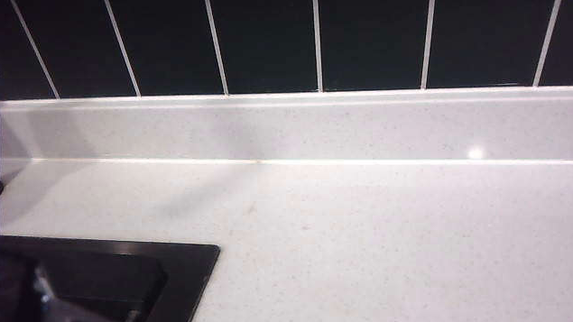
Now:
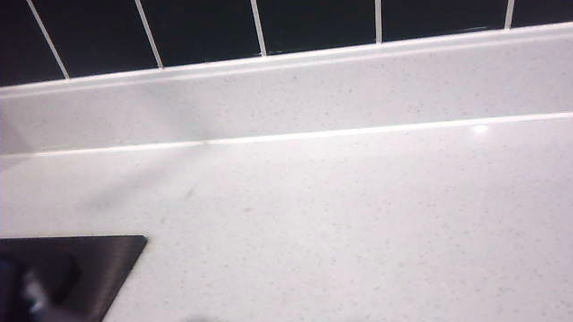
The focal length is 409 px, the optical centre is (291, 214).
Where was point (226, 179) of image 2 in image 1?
[282, 197]
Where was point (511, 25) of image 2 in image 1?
[538, 84]
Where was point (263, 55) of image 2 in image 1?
[320, 91]
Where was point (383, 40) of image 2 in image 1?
[426, 87]
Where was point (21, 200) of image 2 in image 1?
[95, 204]
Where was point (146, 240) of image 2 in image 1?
[219, 249]
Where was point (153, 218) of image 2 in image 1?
[222, 230]
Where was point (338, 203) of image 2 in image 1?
[385, 228]
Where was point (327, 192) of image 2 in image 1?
[373, 217]
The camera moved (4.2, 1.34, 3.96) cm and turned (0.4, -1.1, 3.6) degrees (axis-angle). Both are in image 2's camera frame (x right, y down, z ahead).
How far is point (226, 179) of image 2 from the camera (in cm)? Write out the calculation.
In image 1: (282, 197)
Lens distortion: small
With the camera's turn undone = (282, 197) rotated by (-0.4, 1.1, -3.6) degrees = (289, 200)
Shift in x = 289 - 226 = 63 px
Pixels from centre = 289 - 291 = -2 px
Depth = (focal length · move right - pixels from centre · move ahead) / shift = (409 · 4.2 - (-2) · 3.96) / 63 = (1717.8 - (-7.92)) / 63 = 1725.72 / 63 = 27.4 cm
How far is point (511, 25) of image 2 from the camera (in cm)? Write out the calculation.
In image 1: (538, 84)
Lens distortion: small
With the camera's turn undone = (538, 84) rotated by (-0.4, 1.1, -3.6) degrees = (540, 70)
Shift in y = 70 - 25 = 45 px
Pixels from centre = 70 - 214 = -144 px
Depth = (focal length · move down - pixels from centre · move ahead) / shift = (409 · 1.34 - (-144) · 3.96) / 45 = (548.06 - (-570.24)) / 45 = 1118.3 / 45 = 24.9 cm
